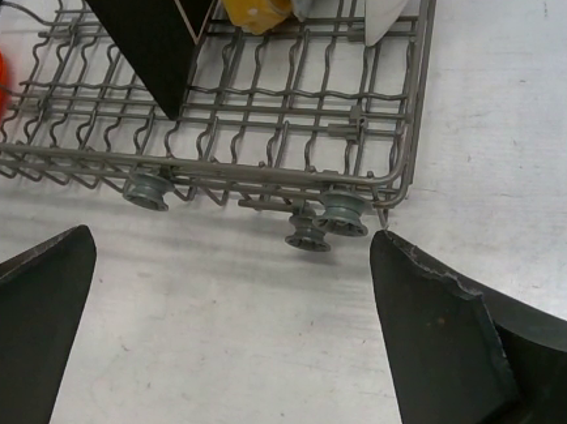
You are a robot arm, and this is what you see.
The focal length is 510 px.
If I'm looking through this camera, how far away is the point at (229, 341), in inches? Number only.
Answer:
13.8
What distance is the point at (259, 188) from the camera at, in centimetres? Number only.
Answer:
31.9
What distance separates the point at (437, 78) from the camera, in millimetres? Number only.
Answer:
373
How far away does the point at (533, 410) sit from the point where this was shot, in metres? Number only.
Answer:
0.068
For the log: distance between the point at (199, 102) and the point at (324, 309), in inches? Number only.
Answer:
7.8
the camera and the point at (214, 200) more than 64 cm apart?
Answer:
no
